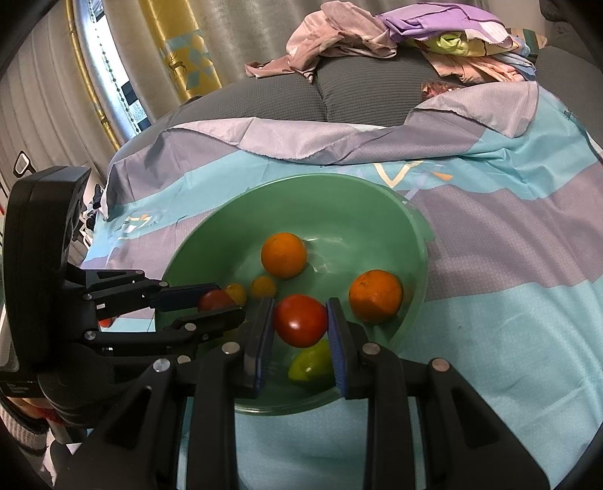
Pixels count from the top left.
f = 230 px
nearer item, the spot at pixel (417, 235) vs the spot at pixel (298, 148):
the spot at pixel (417, 235)
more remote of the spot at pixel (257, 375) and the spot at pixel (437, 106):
the spot at pixel (437, 106)
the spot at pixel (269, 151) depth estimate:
435 mm
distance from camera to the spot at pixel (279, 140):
425 mm
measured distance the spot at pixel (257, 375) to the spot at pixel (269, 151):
438 mm
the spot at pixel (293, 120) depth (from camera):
417 mm
